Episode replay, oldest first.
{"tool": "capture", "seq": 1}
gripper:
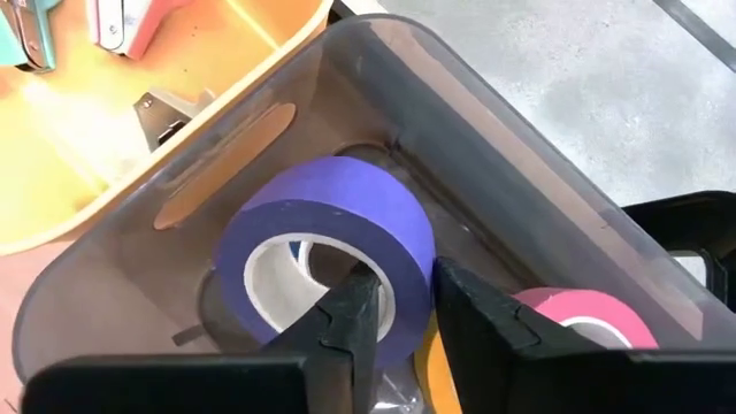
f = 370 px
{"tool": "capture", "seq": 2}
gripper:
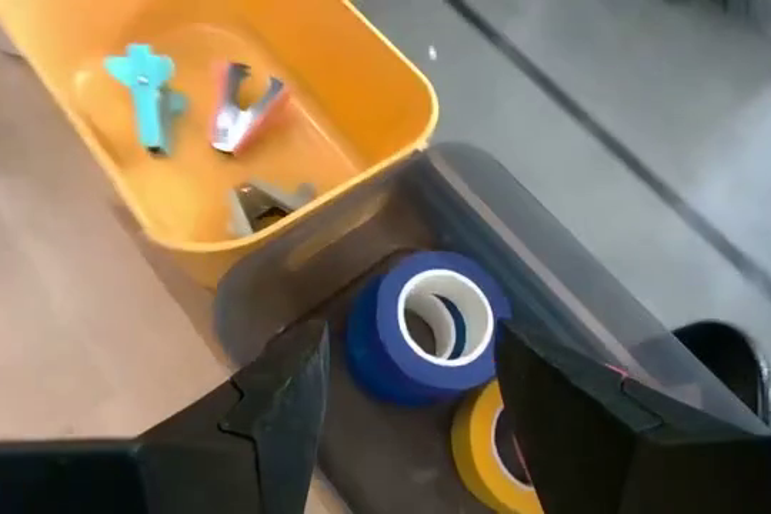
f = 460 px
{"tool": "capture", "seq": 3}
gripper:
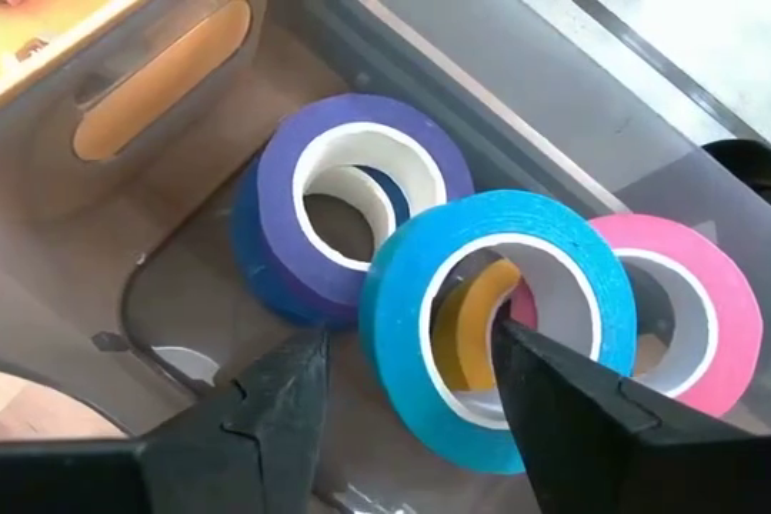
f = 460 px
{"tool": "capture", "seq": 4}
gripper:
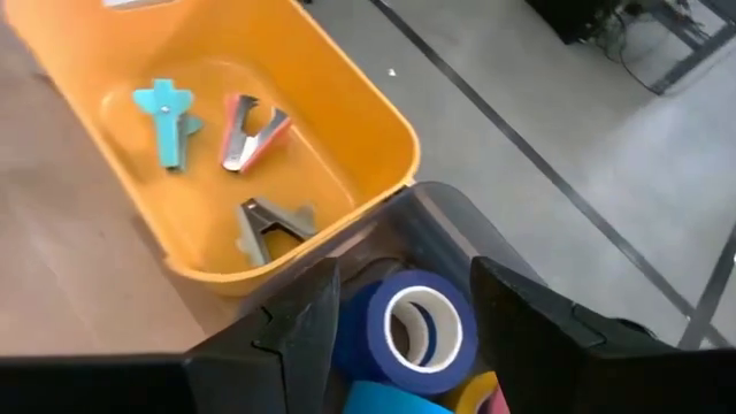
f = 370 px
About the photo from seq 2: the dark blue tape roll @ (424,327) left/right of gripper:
right
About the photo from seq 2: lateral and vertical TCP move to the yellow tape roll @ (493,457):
right: 2 in / down: 4 in
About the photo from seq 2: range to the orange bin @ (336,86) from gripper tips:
8 in
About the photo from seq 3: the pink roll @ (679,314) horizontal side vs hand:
right
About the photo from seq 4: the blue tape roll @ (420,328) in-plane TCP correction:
right: 1 in / down: 3 in
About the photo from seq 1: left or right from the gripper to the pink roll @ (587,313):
right
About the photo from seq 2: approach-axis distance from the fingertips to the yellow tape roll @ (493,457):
2 in
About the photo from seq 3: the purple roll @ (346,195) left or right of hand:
left
